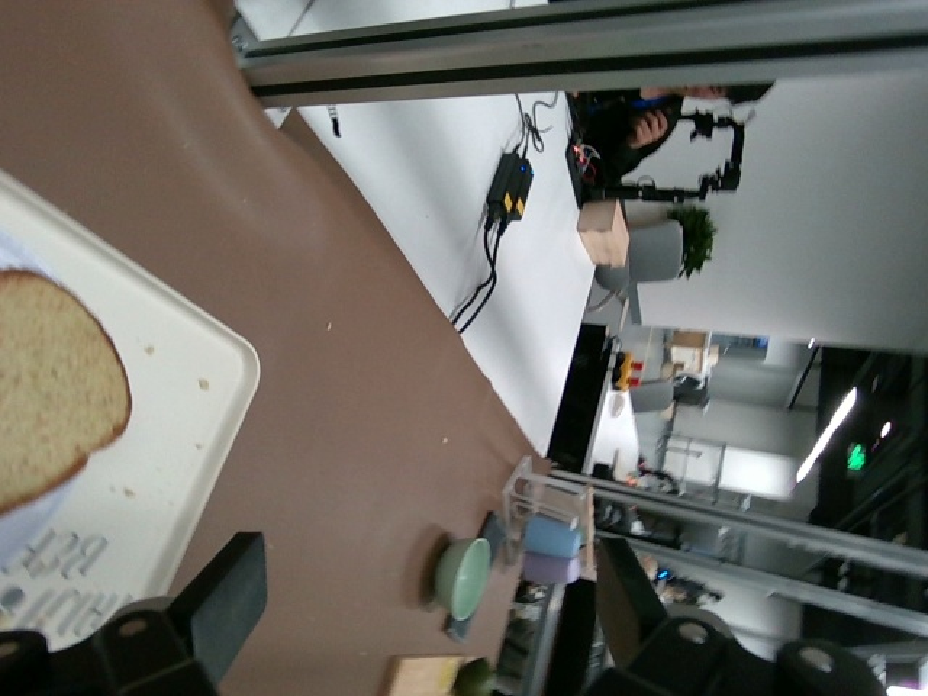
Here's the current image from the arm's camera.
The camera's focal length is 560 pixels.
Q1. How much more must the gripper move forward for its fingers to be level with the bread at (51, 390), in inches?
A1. 4.8 inches.

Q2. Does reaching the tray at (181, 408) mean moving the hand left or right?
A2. Left.

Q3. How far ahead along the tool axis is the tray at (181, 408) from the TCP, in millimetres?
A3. 290 millimetres.

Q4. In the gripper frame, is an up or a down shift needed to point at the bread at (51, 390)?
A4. Up.

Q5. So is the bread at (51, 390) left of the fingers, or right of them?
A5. Left.

